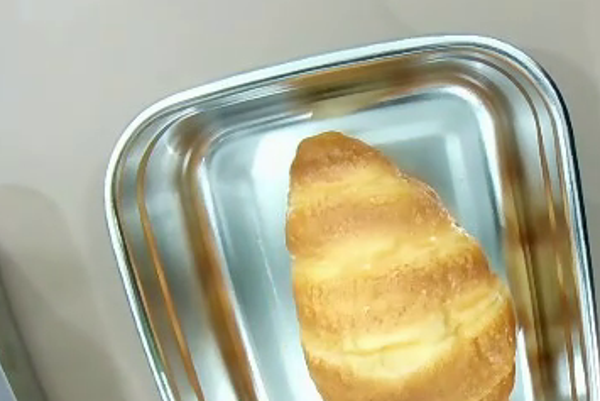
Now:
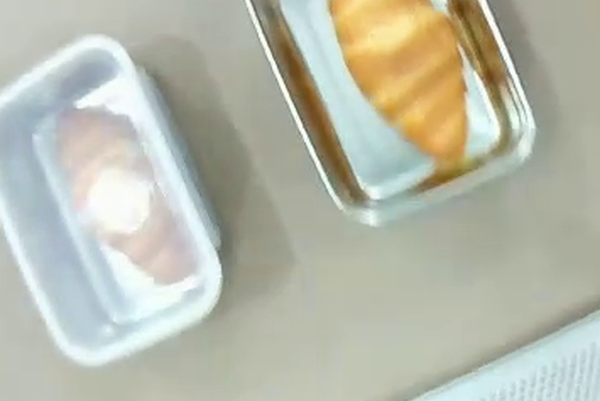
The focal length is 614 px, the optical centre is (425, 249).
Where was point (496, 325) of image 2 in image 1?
out of view
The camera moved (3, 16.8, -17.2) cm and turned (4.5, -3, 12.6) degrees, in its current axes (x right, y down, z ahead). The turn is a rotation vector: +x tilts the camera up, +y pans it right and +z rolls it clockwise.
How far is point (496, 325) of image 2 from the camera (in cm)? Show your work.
Same point in image 1: out of view, so can't triangulate
Estimated depth ~ 42.5 cm
